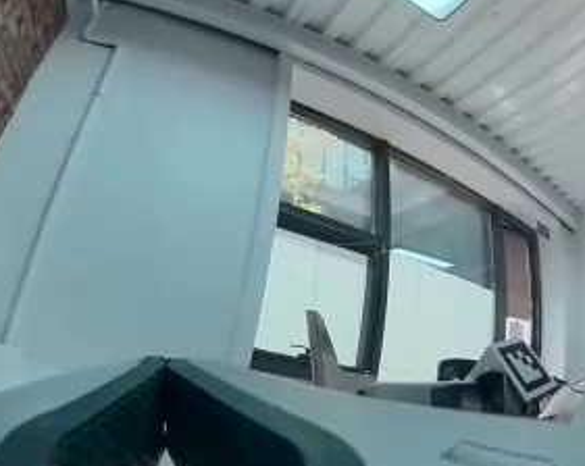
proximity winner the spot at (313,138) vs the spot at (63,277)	The spot at (63,277).
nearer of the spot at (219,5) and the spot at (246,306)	The spot at (246,306).
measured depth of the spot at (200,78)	5.1 ft.
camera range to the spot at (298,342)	6.1 ft.
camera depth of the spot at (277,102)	5.7 ft.
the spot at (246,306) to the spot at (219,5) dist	5.6 ft.
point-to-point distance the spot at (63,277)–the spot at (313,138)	6.1 ft.
